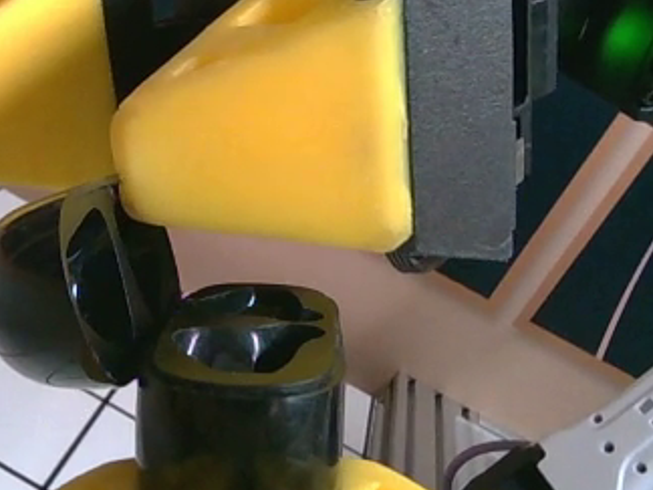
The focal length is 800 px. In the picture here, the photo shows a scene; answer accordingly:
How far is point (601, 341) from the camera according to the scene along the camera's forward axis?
30.70 inches

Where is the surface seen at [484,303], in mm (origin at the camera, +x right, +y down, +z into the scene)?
(146, 55, 779)

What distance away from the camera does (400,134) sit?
10.2cm

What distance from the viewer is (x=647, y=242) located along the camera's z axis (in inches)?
29.13

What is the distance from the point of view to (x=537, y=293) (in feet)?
2.526

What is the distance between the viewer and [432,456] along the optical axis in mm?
719

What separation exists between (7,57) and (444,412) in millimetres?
696

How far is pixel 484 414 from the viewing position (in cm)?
82.4

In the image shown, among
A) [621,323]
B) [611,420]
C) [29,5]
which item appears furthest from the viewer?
[621,323]

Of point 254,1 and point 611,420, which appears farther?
point 611,420

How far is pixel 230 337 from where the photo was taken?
3.30 inches

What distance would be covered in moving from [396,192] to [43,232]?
46 mm

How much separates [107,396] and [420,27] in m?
0.511

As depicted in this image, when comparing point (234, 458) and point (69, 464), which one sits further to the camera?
point (69, 464)

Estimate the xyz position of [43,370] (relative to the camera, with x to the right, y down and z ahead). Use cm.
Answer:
(-2.9, 1.3, 8.0)

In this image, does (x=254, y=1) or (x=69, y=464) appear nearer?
(x=254, y=1)

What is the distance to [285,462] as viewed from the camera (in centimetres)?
7.4

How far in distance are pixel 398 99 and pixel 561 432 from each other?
0.406 m

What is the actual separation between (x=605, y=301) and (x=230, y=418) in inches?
29.17

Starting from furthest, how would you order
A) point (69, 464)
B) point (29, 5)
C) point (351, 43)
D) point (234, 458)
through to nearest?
point (69, 464) → point (29, 5) → point (351, 43) → point (234, 458)

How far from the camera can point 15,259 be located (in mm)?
77

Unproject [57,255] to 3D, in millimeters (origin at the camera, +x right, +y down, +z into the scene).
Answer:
(-26, 1, 74)

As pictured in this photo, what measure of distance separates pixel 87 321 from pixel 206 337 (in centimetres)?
1.4
